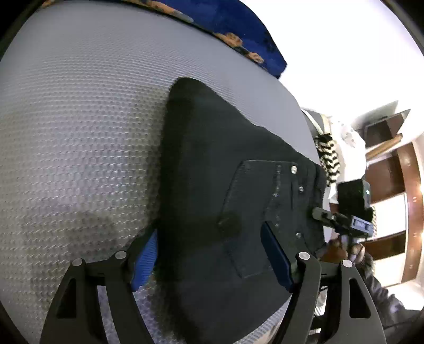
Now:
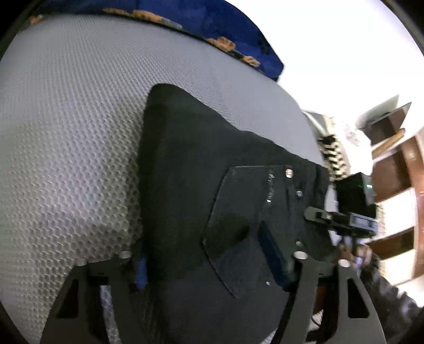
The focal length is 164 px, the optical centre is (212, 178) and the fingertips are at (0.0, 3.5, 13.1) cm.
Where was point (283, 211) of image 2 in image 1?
[287, 205]
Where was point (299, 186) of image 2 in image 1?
[301, 183]
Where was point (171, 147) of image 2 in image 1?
[194, 140]
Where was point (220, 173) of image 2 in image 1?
[235, 166]
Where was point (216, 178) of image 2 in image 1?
[230, 170]
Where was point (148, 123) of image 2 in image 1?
[172, 116]
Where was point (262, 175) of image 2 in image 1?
[271, 170]
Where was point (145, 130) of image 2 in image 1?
[166, 121]
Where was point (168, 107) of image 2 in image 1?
[193, 100]
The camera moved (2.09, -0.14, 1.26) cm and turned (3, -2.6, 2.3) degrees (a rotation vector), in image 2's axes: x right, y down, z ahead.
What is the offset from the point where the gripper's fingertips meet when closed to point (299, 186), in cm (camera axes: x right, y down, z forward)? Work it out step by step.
Same point in image 1: (301, 183)
Lens distortion: too large to triangulate
Depth by eye ≈ 19.4 cm
Right of the camera ≈ 11.4 cm
Down from the camera ≈ 1.0 cm
From the fingertips = (right, down, depth) - fingertips = (11.4, 1.0, 19.4) - (0.0, 3.5, 13.1) = (11.4, -2.5, 6.3) cm
Between the fingers? no
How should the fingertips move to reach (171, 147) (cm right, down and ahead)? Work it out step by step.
Same point in image 1: (194, 140)
Lens distortion: small
Corrected for the turn = (194, 140) rotated by (-3, 2.6, -2.3) degrees = (200, 150)
Disparity in x = 200 - 171 = 29 px
Pixels from centre = 200 - 212 = -12 px
Depth = (focal length · move right - pixels from centre · move ahead) / disparity = (164 · 2.09 - (-12) · 1.26) / 29 = (342.76 - (-15.12)) / 29 = 357.88 / 29 = 12.3 cm
Right of the camera = (x - centre x) · depth / focal length = (171 - 212) · 12.3 / 164 = -3.1 cm
Down from the camera = (y - centre y) · depth / focal length = (147 - 178) · 12.3 / 164 = -2.3 cm
From the fingertips = (right, down, depth) - fingertips = (-3.1, -2.3, 12.3) - (0.0, 3.5, 13.1) = (-3.1, -5.8, -0.8) cm
Between the fingers? no
